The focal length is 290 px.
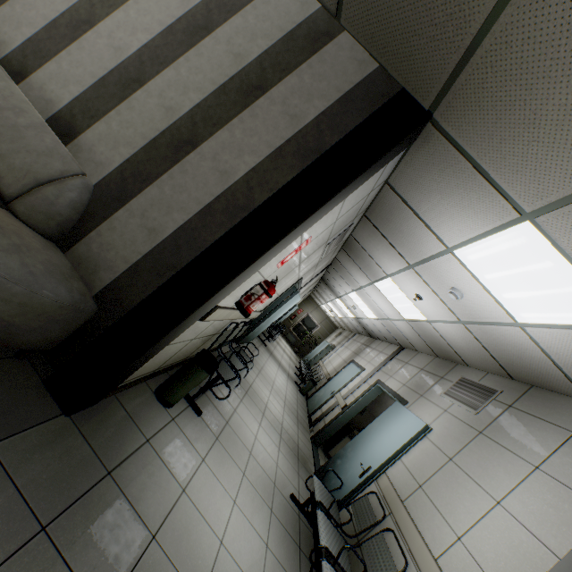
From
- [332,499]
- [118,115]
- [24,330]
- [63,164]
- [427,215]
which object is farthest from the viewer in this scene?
[332,499]

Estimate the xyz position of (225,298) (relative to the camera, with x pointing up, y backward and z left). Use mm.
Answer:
(-103, -2430, 513)

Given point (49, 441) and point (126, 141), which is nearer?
point (49, 441)

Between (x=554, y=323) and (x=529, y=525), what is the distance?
5.45 feet

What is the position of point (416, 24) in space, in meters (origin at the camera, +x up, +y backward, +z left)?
(1.57, -1.71, -0.78)

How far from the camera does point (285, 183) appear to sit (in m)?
2.07

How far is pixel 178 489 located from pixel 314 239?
2.54 meters

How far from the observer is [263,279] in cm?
292

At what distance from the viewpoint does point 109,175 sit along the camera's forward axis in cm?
212

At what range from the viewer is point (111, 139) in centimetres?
215

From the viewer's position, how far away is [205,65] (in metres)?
2.19

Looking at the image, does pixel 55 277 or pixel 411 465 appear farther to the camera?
pixel 411 465

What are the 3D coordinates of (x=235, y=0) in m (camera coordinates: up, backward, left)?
(2.23, -2.24, 0.40)

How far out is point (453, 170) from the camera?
2.23m

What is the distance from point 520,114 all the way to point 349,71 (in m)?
1.20

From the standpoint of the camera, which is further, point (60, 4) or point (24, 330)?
point (60, 4)

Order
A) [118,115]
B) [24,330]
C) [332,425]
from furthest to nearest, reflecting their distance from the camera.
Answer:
[332,425] > [118,115] > [24,330]

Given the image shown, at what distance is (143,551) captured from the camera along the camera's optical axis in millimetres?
1733

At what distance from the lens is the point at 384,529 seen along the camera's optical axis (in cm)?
312

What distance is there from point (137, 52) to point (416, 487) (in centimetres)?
519

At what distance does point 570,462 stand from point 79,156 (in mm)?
4760

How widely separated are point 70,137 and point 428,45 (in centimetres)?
256

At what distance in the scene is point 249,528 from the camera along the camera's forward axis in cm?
271
